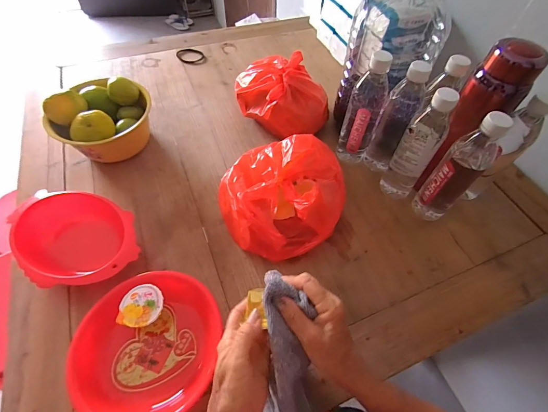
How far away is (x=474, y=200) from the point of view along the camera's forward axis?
568 mm

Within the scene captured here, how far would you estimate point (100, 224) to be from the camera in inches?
20.96

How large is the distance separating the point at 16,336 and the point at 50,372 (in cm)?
7.4

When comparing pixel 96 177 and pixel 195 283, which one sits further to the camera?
pixel 96 177

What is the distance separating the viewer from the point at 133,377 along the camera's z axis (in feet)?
1.35

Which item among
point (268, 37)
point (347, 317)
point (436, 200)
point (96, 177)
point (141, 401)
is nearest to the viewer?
point (141, 401)

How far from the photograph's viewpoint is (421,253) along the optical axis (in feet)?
1.71

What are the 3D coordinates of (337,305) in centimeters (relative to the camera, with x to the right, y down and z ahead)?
(6.8, 10.6, 31.7)

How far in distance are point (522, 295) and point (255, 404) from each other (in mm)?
465

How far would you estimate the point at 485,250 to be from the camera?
1.717 feet

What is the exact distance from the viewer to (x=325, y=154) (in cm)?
53.8

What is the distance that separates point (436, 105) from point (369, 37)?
0.39 meters

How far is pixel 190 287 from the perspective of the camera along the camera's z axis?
455 millimetres

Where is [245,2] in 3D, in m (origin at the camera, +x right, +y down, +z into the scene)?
(-0.177, -1.286, 1.847)

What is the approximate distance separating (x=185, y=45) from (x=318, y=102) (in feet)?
1.66

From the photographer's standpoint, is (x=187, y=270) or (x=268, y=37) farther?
(x=268, y=37)

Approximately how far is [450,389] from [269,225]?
3.746ft

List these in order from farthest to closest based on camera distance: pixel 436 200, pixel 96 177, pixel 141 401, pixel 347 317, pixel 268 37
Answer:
1. pixel 268 37
2. pixel 96 177
3. pixel 436 200
4. pixel 347 317
5. pixel 141 401

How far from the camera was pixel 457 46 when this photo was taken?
0.62m

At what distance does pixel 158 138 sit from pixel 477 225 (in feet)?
2.21

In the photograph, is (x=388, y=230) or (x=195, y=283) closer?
(x=195, y=283)

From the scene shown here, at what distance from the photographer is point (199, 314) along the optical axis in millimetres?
442

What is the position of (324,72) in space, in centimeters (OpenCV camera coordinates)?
(13.5, -35.9, 78.3)
